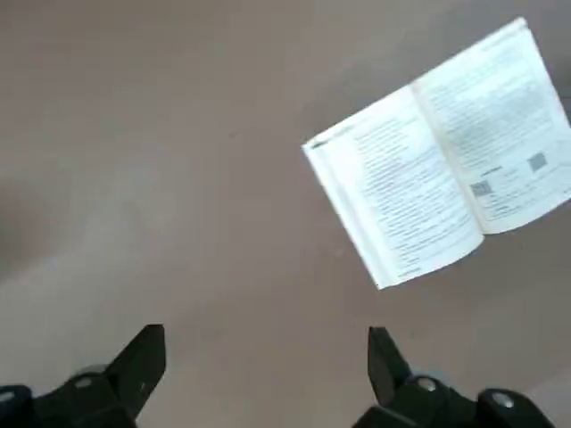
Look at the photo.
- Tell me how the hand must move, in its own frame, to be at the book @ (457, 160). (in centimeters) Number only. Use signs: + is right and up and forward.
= 23.2, 9.0, 32.6
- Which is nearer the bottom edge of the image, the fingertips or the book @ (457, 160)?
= the fingertips
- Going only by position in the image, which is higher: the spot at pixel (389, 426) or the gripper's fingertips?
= the gripper's fingertips
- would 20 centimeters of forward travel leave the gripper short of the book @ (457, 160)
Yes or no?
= yes
